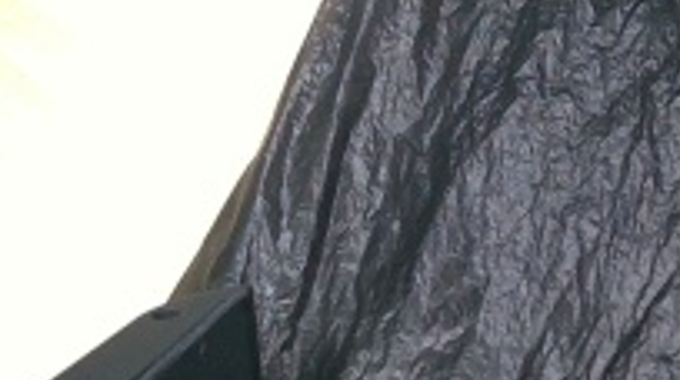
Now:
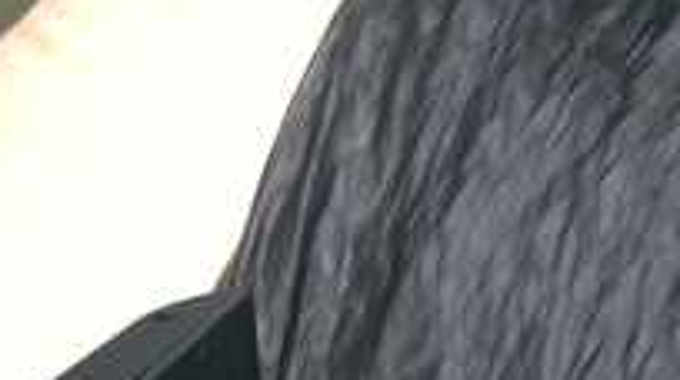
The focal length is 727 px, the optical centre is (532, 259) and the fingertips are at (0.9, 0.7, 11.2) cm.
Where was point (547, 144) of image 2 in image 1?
[611, 59]
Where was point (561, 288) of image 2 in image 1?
[625, 214]
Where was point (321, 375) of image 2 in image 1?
[349, 297]
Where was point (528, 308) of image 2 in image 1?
[587, 234]
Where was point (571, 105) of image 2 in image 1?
[639, 18]
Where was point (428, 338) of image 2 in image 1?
[471, 261]
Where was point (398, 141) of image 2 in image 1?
[444, 45]
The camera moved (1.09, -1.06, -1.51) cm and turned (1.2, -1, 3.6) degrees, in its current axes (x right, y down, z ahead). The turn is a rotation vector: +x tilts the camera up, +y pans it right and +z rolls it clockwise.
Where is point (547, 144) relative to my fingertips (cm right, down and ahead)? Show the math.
In image 1: (611, 59)
Lens distortion: small
Corrected for the turn = (611, 59) rotated by (-1.2, 1, -3.6) degrees = (611, 70)
Parallax in y = 70 - 144 = -74 px
Pixels from centre = 70 - 259 = -189 px
Depth = (focal length · move down - pixels from centre · move ahead) / parallax = (727 · (-1.06) - (-189) · (-1.51)) / (-74) = (-770.62 - 285.39) / (-74) = -1056.01 / (-74) = 14.3 cm
Right of the camera = (x - centre x) · depth / focal length = (547 - 532) · 14.3 / 727 = 0.3 cm
Down from the camera = (y - centre y) · depth / focal length = (144 - 259) · 14.3 / 727 = -2.3 cm
From the fingertips = (right, down, depth) - fingertips = (0.3, -2.3, 14.3) - (0.9, 0.7, 11.2) = (-0.6, -3.0, 3.1) cm
If I closed now, would that point be between the fingertips? no
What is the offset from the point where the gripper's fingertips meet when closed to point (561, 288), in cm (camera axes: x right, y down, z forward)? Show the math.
In image 1: (625, 214)
Lens distortion: small
Corrected for the turn = (625, 214) rotated by (-1.2, 1, -3.6) degrees = (635, 223)
Parallax in x = 635 - 561 = 74 px
Pixels from centre = 635 - 532 = 103 px
Depth = (focal length · move right - pixels from centre · move ahead) / parallax = (727 · 1.09 - 103 · (-1.51)) / 74 = (792.43 - (-155.53)) / 74 = 947.96 / 74 = 12.8 cm
Right of the camera = (x - centre x) · depth / focal length = (561 - 532) · 12.8 / 727 = 0.5 cm
Down from the camera = (y - centre y) · depth / focal length = (288 - 259) · 12.8 / 727 = 0.5 cm
From the fingertips = (right, down, depth) - fingertips = (0.5, 0.5, 12.8) - (0.9, 0.7, 11.2) = (-0.4, -0.2, 1.6) cm
If I closed now, would that point be between the fingertips? no
